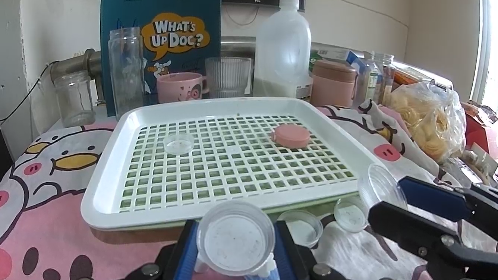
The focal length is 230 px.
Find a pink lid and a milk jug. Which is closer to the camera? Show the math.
Pink lid: pixel (290, 136), depth ≈ 29.6 cm
Milk jug: pixel (284, 52), depth ≈ 39.6 cm
Depths: 29.6 < 39.6
Closer to the camera: pink lid
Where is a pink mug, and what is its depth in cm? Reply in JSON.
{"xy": [180, 87], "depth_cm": 37.3}
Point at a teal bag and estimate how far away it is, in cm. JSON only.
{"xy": [163, 38], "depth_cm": 40.6}
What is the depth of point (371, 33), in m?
1.569
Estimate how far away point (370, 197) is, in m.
0.114
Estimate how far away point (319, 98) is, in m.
0.445
